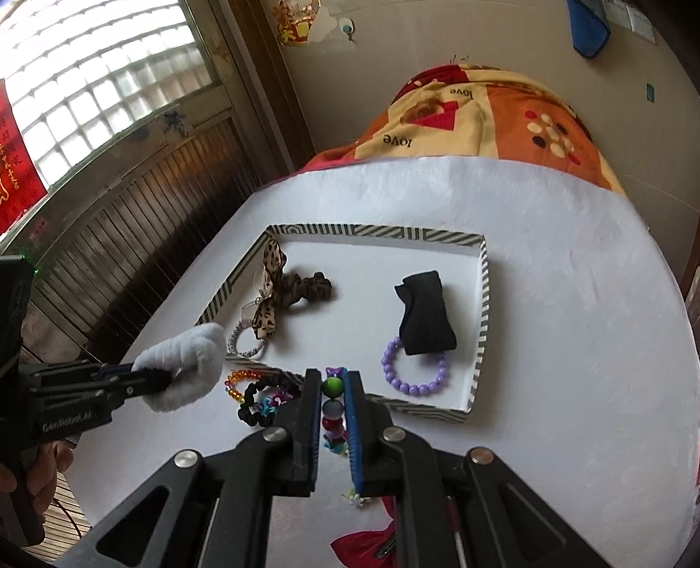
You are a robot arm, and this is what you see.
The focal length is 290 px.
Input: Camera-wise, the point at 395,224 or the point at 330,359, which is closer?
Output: point at 330,359
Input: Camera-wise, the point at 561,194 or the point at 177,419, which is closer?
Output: point at 177,419
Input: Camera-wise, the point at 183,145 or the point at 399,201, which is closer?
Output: point at 399,201
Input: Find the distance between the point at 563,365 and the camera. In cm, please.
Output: 22.8
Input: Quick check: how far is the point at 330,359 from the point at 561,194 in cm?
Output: 41.4
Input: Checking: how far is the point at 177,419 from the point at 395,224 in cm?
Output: 39.5
